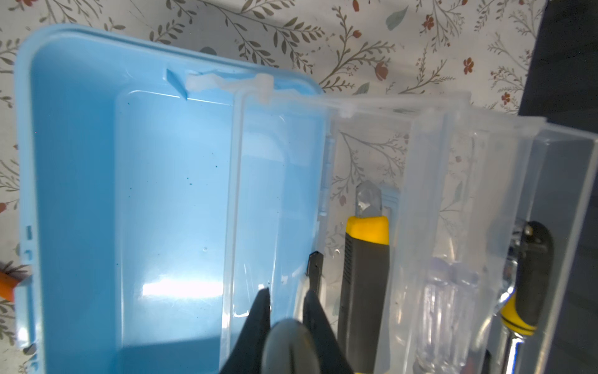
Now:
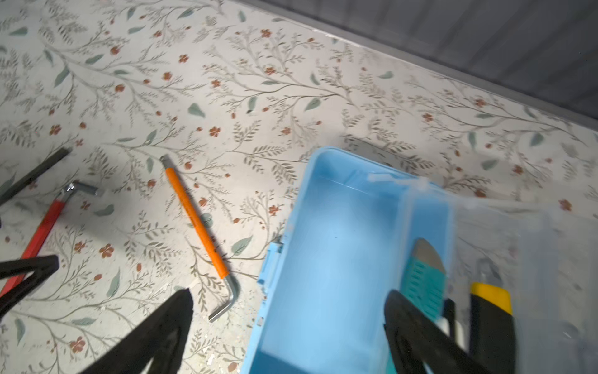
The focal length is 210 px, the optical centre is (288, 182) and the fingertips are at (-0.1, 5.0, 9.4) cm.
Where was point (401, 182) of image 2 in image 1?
[232, 87]
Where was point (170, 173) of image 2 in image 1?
out of view
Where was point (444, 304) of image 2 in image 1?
[309, 259]
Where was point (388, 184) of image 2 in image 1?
[221, 91]
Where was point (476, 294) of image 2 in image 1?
[349, 235]
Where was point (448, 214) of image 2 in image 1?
[322, 126]
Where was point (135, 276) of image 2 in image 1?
out of view
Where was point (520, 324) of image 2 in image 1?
[396, 254]
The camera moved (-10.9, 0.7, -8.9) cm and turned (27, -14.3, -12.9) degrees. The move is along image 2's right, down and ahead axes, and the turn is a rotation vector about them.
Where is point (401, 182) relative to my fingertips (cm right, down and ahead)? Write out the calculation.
Same point in image 1: (232, 87)
Lens distortion: small
With the camera's turn undone = (232, 87) rotated by (-27, 14.3, 12.9) degrees = (298, 189)
Parallax in x = 298 - 401 = -103 px
Pixels from centre = 298 - 288 = 10 px
Depth = (focal length · move right - pixels from centre · move ahead) / parallax = (210 · (-10.9) - 10 · (-8.9)) / (-103) = (-2289 - (-89)) / (-103) = -2200 / (-103) = 21.4 cm
Right of the camera = (x - centre x) · depth / focal length = (401 - 288) · 21.4 / 210 = 11.5 cm
Down from the camera = (y - centre y) · depth / focal length = (182 - 182) · 21.4 / 210 = 0.0 cm
Offset = (right, down, depth) - fingertips = (11.5, 0.0, 21.4) - (-0.1, 5.0, 9.4) = (11.6, -5.0, 12.0) cm
Would closing now pinch that exact spot? no
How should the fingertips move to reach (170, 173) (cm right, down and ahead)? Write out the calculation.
Same point in image 1: out of view, so can't triangulate
Depth by eye ≈ 28.6 cm
Right of the camera = (x - centre x) · depth / focal length = (170 - 288) · 28.6 / 210 = -16.1 cm
Down from the camera = (y - centre y) · depth / focal length = (173 - 182) · 28.6 / 210 = -1.2 cm
Offset = (right, down, depth) - fingertips = (-16.1, -1.2, 28.6) - (-0.1, 5.0, 9.4) = (-16.0, -6.2, 19.2) cm
Would closing now pinch that exact spot? no
